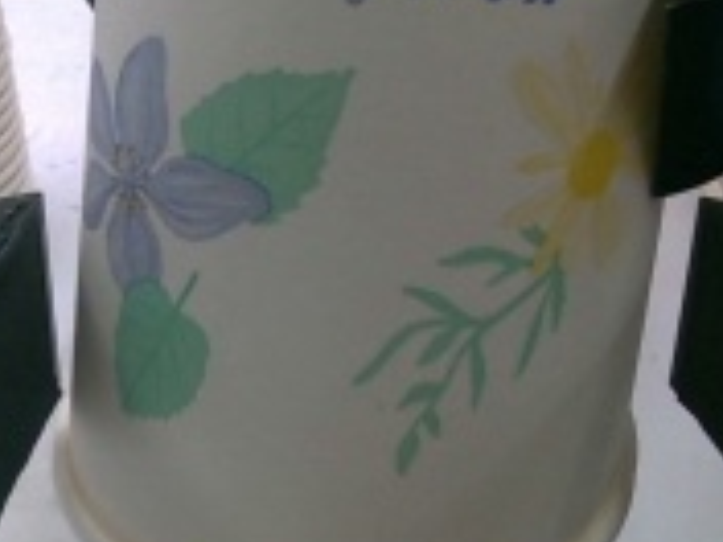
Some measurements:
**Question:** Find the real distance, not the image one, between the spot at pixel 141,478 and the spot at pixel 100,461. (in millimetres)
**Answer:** about 7mm

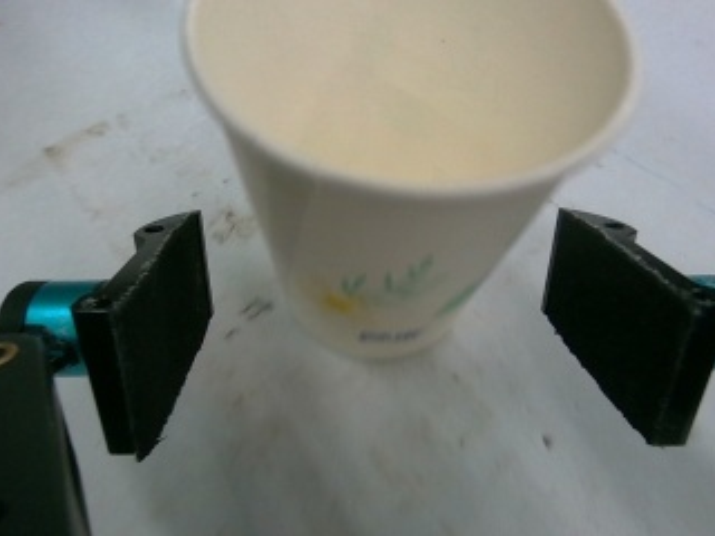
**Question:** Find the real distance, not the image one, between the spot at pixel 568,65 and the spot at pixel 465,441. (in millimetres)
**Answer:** about 86mm

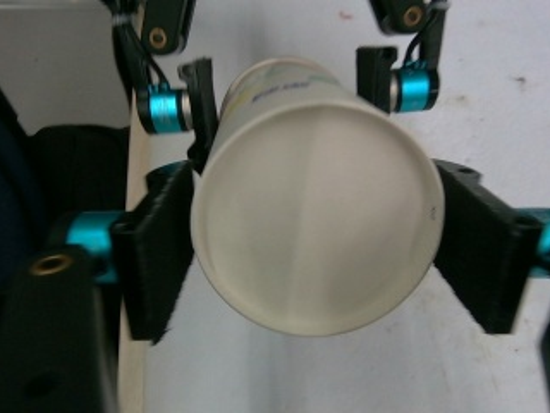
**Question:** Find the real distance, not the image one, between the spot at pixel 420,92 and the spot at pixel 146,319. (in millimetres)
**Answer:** about 110mm

